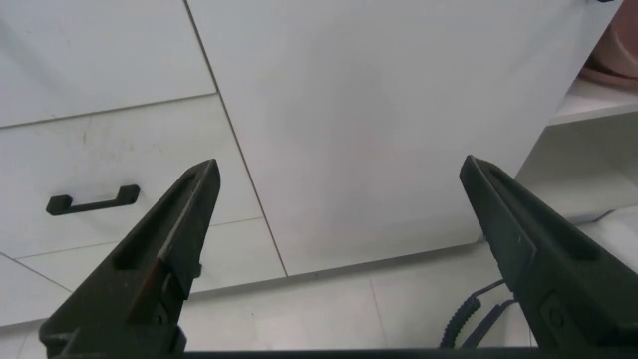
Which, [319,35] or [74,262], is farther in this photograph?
[74,262]

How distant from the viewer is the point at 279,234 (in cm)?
48.4

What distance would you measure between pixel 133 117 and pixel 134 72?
4.9cm

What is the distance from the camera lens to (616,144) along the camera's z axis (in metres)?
0.655

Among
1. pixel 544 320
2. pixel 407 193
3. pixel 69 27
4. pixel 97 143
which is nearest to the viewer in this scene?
pixel 544 320

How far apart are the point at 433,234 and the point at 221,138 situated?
41.3 centimetres

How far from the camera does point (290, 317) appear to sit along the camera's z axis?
65.6 cm

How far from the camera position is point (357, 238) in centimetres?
53.3

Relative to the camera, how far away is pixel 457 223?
55.2 centimetres

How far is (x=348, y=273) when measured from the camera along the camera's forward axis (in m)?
0.698

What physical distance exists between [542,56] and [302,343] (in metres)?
0.592

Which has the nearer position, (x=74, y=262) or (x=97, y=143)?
(x=97, y=143)

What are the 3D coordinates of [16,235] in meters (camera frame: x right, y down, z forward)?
(-0.392, 0.069, 0.419)

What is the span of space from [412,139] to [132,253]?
0.327 metres

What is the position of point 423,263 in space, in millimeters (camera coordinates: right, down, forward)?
(226, 173, 693)

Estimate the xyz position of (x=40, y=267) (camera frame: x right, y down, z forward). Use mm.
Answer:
(-422, 129, 489)

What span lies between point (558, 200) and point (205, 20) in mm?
690

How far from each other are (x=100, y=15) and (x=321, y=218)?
1.095 ft

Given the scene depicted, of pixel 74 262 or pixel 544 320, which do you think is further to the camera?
pixel 74 262

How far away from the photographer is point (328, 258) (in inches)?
22.63

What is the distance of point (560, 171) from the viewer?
0.659m

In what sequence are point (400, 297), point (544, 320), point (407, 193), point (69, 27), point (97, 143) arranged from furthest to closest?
point (400, 297)
point (407, 193)
point (97, 143)
point (69, 27)
point (544, 320)

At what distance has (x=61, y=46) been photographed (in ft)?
0.768
